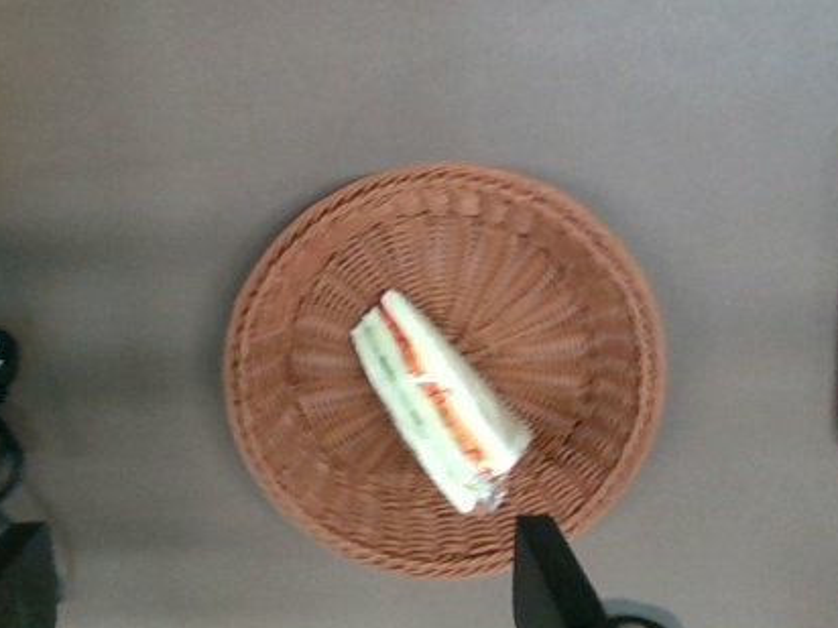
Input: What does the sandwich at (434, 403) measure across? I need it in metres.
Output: Around 0.061m, I'd say.
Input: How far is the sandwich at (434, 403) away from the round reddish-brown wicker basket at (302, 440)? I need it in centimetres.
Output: Around 13.1cm, point to point.
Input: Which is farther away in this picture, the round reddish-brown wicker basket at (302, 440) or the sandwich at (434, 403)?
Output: That would be the round reddish-brown wicker basket.
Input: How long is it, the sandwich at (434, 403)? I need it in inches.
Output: It comes to about 5.6in.
